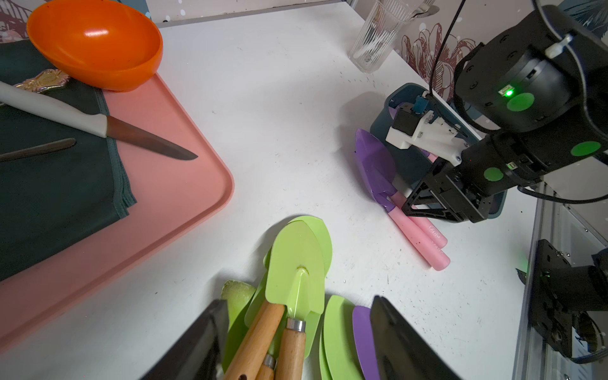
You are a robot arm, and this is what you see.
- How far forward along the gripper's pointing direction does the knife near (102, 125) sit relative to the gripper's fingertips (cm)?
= 17.3
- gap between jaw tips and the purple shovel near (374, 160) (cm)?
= 28.3
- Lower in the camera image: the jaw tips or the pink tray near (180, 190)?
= the jaw tips
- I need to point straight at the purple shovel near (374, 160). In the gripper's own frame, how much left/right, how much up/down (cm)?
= right 11.8; down 3.1
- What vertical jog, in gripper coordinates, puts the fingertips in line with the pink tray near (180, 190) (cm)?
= down 2.7
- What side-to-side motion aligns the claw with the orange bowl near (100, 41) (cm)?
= left 24.1
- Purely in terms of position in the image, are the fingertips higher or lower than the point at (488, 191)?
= lower
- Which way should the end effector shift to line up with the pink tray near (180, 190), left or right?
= left
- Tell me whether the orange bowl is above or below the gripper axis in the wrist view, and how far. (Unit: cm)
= up 11.7
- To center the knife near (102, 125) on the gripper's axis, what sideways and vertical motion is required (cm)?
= left 21.6; up 3.8
